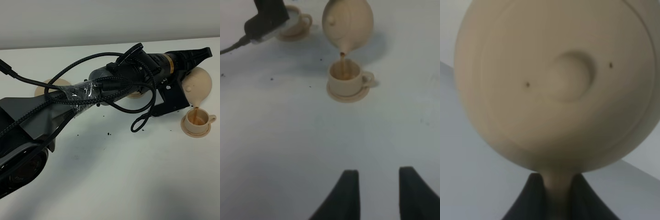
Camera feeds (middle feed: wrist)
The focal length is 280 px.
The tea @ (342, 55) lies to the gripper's left.
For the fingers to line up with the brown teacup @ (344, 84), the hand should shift 37 mm left.
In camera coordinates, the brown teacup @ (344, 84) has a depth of 431 mm.
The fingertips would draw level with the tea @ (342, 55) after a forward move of 341 mm.
